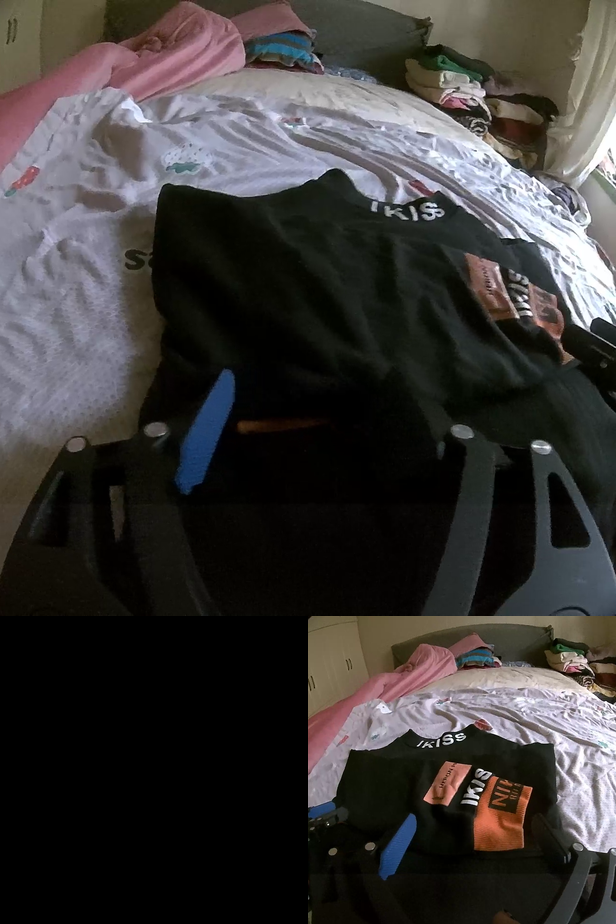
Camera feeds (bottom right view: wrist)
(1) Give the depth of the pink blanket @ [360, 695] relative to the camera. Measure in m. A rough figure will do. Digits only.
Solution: 0.58
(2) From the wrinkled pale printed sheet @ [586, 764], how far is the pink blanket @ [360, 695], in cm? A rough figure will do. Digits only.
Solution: 91
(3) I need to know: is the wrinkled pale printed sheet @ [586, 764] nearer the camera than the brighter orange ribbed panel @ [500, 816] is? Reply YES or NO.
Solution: NO
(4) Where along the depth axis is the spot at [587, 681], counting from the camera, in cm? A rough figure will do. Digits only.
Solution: 84
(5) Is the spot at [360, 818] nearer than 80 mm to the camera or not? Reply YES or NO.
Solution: NO
